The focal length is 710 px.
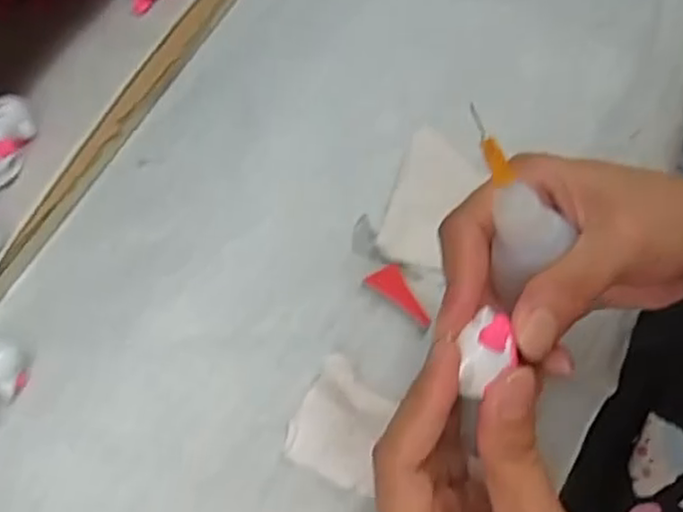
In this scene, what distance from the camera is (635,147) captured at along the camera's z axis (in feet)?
1.203

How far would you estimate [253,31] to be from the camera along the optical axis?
0.389 meters

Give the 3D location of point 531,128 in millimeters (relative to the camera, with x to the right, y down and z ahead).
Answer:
(100, -67, 371)

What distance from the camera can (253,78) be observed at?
38.1cm

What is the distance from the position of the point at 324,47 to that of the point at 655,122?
183 millimetres

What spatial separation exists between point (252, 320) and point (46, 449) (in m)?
0.101

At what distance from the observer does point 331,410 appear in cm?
29.4

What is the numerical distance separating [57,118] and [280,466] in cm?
24.1

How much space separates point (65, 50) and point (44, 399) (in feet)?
0.654

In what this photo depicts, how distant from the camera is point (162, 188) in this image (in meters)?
0.352

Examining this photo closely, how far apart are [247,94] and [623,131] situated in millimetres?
199

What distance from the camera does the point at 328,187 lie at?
35.0 centimetres

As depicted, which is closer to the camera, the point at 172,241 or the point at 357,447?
the point at 357,447

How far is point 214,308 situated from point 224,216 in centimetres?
4.8

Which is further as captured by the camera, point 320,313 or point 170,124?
point 170,124

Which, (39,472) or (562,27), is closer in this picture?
(39,472)

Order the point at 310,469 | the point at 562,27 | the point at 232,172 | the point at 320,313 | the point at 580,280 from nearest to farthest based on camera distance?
the point at 580,280, the point at 310,469, the point at 320,313, the point at 232,172, the point at 562,27

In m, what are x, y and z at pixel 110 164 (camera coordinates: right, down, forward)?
(-0.116, -0.046, 0.355)

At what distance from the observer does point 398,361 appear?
0.997 ft

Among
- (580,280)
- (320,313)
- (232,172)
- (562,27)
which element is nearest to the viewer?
(580,280)

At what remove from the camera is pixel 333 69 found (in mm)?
391

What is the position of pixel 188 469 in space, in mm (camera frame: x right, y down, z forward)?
(-62, 87, 290)

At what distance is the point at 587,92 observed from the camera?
38.2 centimetres
